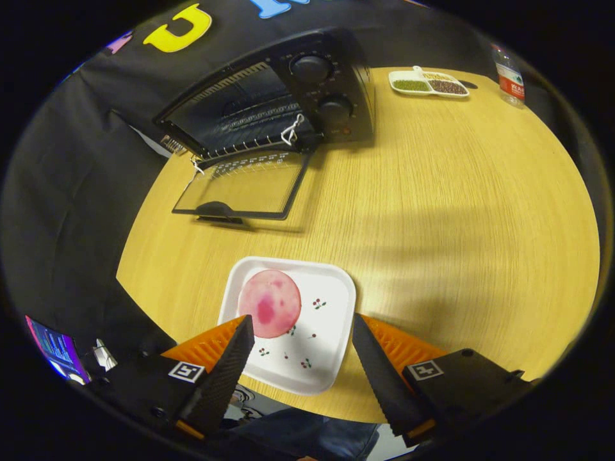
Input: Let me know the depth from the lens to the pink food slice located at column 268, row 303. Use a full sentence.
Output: By my estimate, the pink food slice located at column 268, row 303 is 8.6 inches from the camera.
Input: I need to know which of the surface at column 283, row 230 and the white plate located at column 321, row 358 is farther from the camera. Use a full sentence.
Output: Between the white plate located at column 321, row 358 and the surface at column 283, row 230, the one that lies farther from the camera is the surface at column 283, row 230.
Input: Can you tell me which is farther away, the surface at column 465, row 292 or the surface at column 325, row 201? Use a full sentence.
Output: Of the pair the surface at column 465, row 292 and the surface at column 325, row 201, the one farther out is the surface at column 325, row 201.
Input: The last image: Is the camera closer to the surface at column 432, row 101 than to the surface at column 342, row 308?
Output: Nope
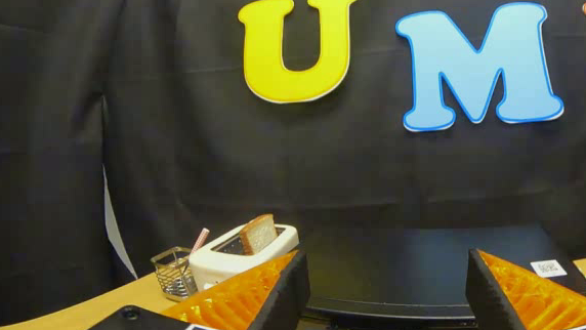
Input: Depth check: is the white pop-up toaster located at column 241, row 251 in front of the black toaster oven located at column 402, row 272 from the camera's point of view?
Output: Nope
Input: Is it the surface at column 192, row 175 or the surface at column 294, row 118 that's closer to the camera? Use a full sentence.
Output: Between the surface at column 192, row 175 and the surface at column 294, row 118, the lens is nearest to the surface at column 294, row 118.
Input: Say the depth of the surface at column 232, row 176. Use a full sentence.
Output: By my estimate, the surface at column 232, row 176 is 32.9 inches from the camera.
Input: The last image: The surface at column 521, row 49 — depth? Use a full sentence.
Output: From where the picture was taken, the surface at column 521, row 49 is about 21.7 inches away.
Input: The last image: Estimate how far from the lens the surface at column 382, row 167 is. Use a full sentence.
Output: From where the picture was taken, the surface at column 382, row 167 is about 27.2 inches away.
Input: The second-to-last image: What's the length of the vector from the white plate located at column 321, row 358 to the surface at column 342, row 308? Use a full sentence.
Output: Measured point to point, the white plate located at column 321, row 358 and the surface at column 342, row 308 are 2.5 inches apart.
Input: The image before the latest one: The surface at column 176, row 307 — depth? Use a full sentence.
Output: The surface at column 176, row 307 is at a depth of 11.5 inches.
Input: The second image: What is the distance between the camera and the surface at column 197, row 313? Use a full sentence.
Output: By my estimate, the surface at column 197, row 313 is 4.0 inches from the camera.
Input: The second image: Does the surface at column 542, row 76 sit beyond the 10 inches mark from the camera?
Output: Yep
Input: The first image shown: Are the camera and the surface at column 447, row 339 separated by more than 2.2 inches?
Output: Yep
